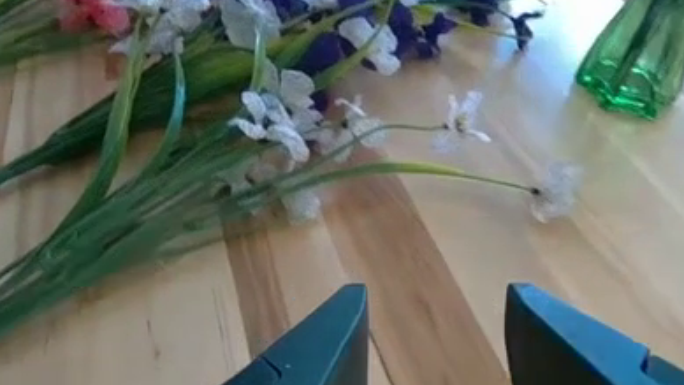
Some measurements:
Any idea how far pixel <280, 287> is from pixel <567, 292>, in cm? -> 12.1 cm.
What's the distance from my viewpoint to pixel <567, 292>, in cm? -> 23.7 cm.
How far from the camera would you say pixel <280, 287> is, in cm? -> 22.9 cm.
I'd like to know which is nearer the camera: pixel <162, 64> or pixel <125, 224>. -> Pixel <125, 224>.
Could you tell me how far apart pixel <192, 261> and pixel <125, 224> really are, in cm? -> 3.0 cm.
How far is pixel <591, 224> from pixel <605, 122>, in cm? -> 9.7 cm.
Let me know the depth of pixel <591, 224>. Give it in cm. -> 26.9 cm.
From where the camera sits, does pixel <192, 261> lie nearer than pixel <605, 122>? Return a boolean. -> True
